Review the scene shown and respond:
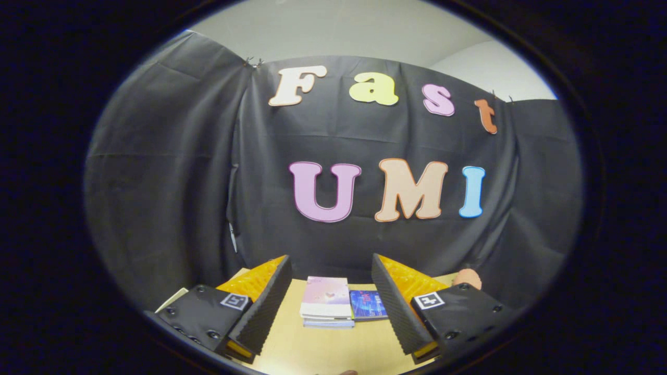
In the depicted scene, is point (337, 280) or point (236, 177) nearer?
point (337, 280)

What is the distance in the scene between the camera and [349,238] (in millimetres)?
749

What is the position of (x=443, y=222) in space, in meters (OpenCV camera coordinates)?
(0.514, 0.157, 0.709)

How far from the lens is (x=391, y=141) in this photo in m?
0.68

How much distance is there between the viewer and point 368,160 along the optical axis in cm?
70.2

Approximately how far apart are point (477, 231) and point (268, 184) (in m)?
1.15

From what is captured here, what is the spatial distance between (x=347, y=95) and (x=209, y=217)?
92.6 cm

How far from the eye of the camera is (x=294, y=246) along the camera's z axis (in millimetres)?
775

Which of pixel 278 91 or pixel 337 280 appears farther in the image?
pixel 278 91

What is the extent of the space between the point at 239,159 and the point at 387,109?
2.511ft

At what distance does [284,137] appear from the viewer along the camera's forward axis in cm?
72.2

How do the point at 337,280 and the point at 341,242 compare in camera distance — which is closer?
the point at 337,280

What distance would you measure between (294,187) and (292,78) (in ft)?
2.21

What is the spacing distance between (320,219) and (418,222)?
453mm

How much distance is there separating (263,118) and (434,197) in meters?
0.93

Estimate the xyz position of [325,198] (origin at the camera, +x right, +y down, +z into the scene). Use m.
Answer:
(-0.052, 0.020, 0.740)

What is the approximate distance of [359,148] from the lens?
69.9 cm

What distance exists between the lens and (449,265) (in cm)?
72.4

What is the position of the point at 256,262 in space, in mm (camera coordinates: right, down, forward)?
(-449, 432, 798)

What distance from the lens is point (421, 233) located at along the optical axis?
72.3cm

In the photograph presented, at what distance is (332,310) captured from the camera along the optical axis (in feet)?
1.28
